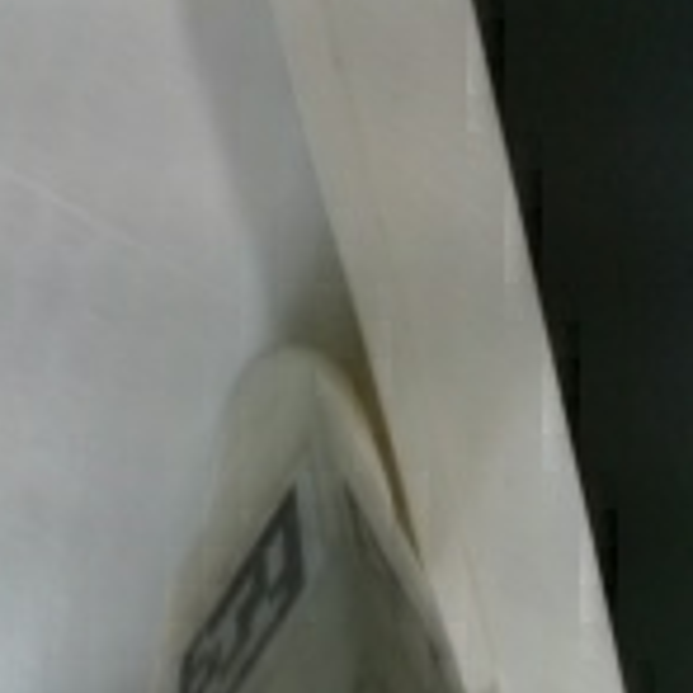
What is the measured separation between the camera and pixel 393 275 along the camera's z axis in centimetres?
12.0

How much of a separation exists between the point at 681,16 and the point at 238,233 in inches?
3.50

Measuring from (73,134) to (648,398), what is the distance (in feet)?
0.39

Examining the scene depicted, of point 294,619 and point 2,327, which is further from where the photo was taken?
point 2,327

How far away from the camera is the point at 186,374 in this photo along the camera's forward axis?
0.474 feet

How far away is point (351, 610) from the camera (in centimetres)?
6.9

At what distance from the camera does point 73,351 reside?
0.464 feet

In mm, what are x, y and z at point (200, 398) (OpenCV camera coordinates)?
(-29, 6, 145)

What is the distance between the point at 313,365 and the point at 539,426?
41 mm

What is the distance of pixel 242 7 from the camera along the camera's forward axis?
137 millimetres

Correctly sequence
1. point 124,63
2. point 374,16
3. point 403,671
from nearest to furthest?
point 403,671 < point 374,16 < point 124,63

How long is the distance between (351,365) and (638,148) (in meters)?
0.06

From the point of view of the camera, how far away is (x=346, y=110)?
115 mm

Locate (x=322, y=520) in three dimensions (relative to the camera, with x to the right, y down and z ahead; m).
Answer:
(-0.003, 0.012, 0.088)

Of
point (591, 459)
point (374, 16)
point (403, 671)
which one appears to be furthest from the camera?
point (591, 459)

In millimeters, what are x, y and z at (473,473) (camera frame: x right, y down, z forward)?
(21, 12, 126)

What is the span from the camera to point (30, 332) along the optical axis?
140 millimetres

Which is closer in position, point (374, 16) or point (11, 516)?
point (374, 16)

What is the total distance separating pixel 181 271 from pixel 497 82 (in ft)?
0.21

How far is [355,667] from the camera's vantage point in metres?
0.06

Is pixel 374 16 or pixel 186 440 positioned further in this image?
pixel 186 440

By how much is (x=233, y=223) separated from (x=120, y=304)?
0.02m

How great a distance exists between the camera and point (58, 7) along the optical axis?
0.438ft
